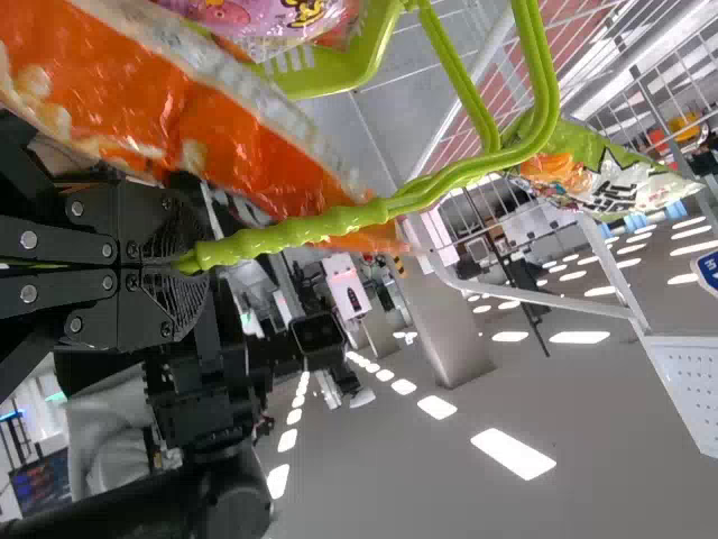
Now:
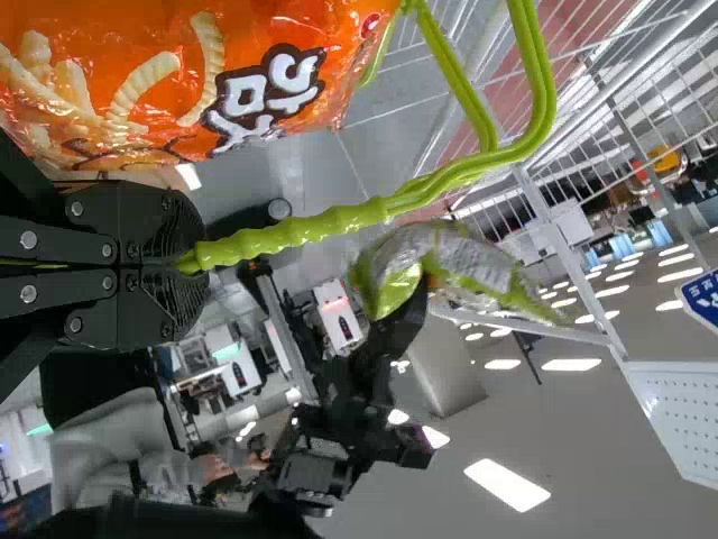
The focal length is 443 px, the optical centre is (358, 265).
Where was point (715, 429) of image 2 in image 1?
out of view
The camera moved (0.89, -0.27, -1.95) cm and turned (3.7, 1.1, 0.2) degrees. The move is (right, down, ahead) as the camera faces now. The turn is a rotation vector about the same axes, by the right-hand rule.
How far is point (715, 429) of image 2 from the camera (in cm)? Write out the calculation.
Same point in image 1: out of view, so can't triangulate
Depth by eye ≈ 54.8 cm
